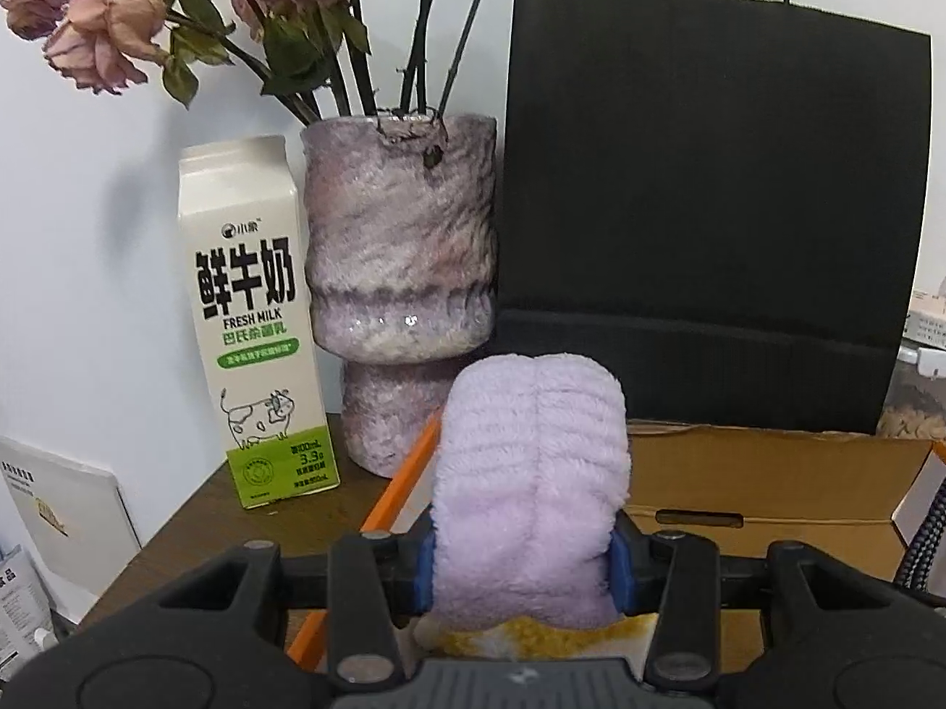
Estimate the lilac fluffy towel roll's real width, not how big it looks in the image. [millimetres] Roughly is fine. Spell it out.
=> forty-eight millimetres
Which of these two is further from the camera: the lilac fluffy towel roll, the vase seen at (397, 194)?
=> the vase
